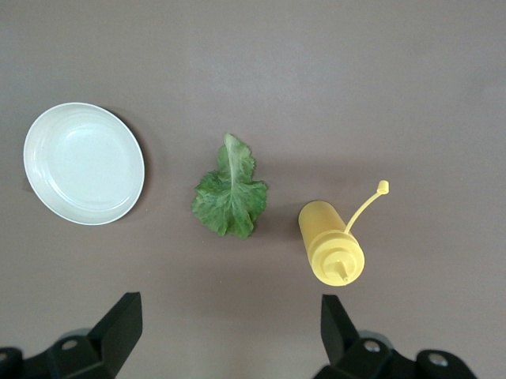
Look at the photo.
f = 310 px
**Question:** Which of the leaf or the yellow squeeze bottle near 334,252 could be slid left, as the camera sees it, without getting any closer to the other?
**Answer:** the leaf

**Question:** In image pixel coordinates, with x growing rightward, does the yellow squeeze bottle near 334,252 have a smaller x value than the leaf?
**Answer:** no

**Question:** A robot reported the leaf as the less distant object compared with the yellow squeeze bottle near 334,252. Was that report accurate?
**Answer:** no

